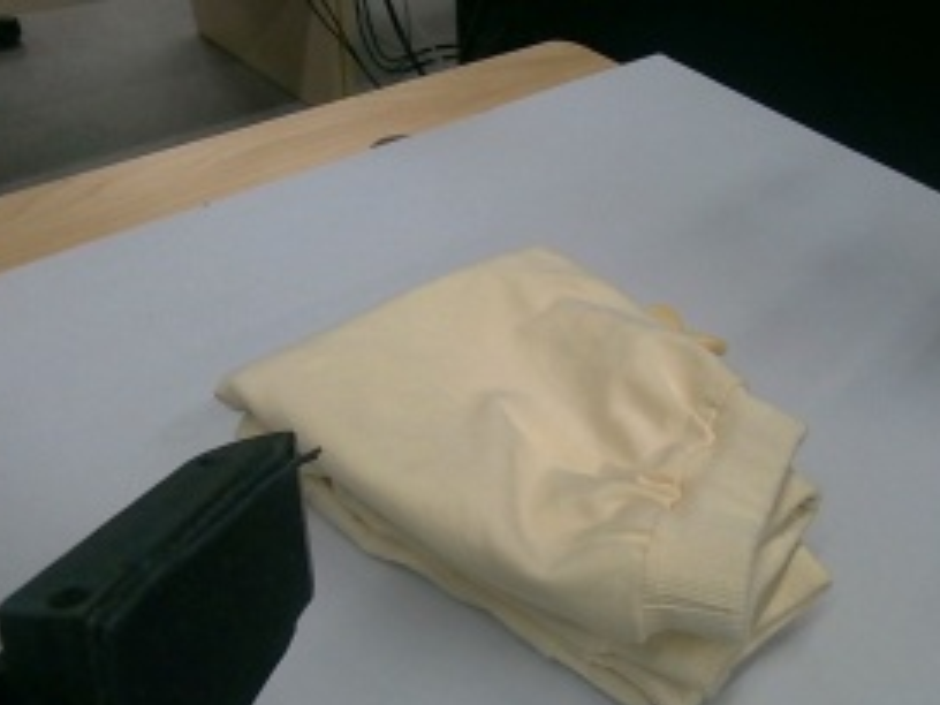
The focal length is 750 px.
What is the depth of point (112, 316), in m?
0.328
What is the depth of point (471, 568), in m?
0.220
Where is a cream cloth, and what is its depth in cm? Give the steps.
Pixel: (554, 461)
Edge pixels: (341, 328), (801, 609)
Size in pixels = √((801 − 341)² + (609 − 328)²) = 539 px
Real size ≈ 19.6 cm
Depth = focal length × real size ÷ size in pixels = 750 × 19.6 ÷ 539 = 27.3 cm
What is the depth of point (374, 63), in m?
1.740
